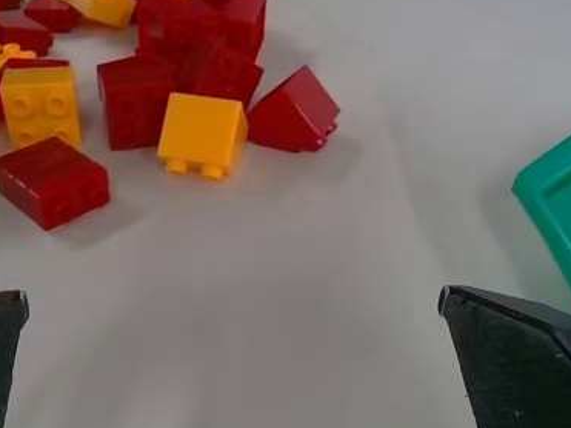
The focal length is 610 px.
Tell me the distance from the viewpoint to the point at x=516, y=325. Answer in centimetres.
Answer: The point at x=516, y=325 sits about 8.4 centimetres away.
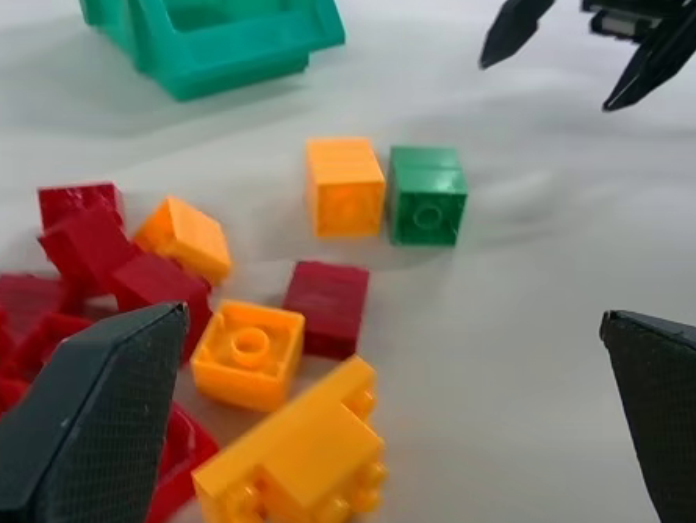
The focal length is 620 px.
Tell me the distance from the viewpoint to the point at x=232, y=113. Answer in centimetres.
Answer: The point at x=232, y=113 sits about 36.3 centimetres away.
